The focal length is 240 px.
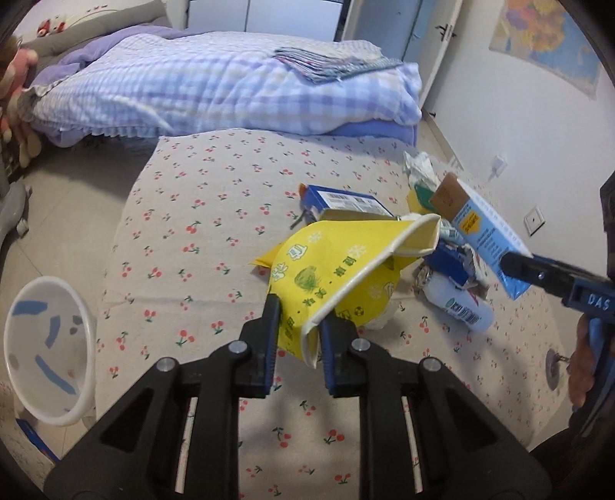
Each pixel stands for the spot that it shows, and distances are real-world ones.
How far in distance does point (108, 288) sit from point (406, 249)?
27.6 centimetres

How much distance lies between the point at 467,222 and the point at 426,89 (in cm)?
212.6

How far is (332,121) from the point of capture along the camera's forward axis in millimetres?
361

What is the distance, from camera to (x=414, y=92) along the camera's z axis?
0.324m

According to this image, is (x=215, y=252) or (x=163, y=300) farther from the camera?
(x=215, y=252)

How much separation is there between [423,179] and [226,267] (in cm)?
31.5

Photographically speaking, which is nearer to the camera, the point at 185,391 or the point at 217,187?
the point at 185,391

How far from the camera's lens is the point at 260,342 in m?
0.083

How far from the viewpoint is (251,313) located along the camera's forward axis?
19.6 cm

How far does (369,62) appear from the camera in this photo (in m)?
0.344

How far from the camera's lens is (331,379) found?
6.7 centimetres

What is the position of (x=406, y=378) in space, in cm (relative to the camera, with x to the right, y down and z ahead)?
(3.7, 4.6, 6.4)

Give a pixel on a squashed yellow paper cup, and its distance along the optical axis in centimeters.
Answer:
[338, 273], 10.8 centimeters

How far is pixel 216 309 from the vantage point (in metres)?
0.193

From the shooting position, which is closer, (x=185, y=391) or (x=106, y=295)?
(x=185, y=391)

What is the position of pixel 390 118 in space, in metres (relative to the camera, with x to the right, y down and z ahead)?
(0.162, -0.216, 0.352)

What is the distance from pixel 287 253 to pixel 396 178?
0.308m

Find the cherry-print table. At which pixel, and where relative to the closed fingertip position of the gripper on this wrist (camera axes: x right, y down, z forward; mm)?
[200,239], offset (-102, -38, 103)

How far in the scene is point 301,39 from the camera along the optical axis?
1.070 m

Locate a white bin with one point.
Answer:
(46, 350)

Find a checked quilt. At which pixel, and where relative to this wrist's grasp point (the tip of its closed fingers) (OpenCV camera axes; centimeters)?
[215, 84], offset (-16.8, -35.7, 25.6)

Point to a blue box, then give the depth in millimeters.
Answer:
[341, 202], 236 millimeters
